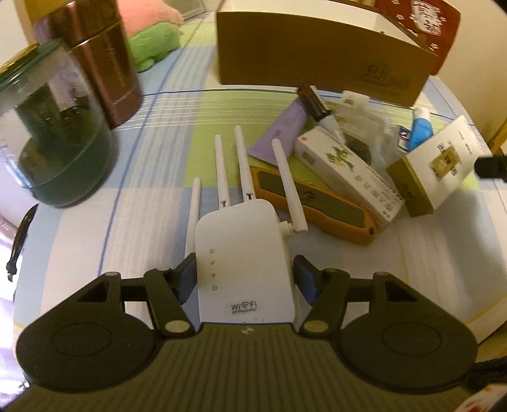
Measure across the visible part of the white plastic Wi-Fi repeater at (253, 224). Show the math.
Real size ≈ 6.9 cm
Opposite edges: (196, 223), (307, 225)
Size in pixels = √((307 - 196)² + (225 - 223)²) = 111 px
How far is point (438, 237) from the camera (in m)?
0.201
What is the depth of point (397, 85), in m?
0.289
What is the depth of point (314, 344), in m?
0.052
